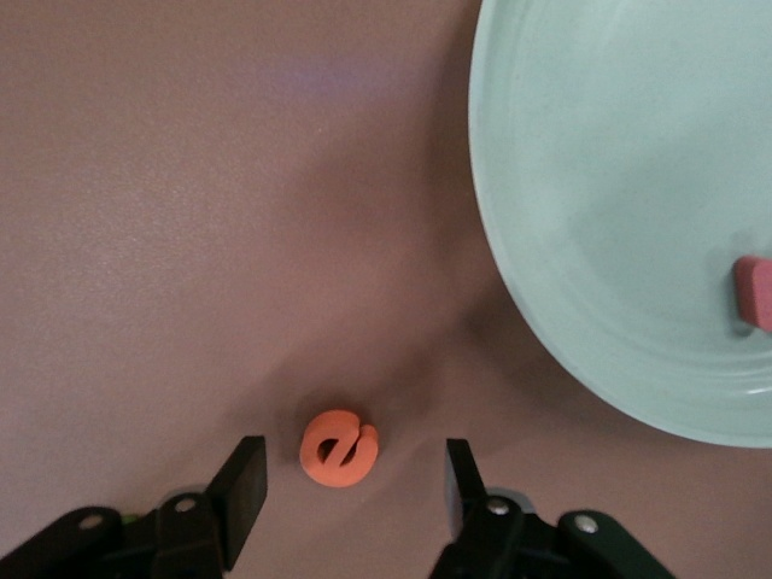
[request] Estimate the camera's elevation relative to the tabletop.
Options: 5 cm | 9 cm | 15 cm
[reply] 15 cm
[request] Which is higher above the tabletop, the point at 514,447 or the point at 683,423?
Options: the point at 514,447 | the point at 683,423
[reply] the point at 683,423
